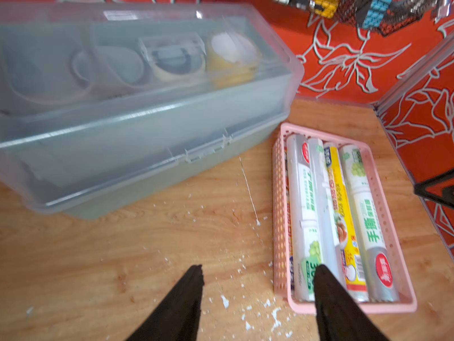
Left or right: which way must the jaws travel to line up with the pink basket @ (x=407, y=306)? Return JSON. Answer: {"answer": "right"}
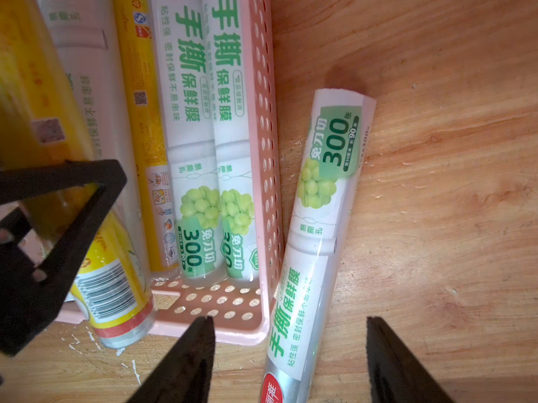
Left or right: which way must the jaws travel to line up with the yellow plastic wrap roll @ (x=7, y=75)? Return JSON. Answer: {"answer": "left"}
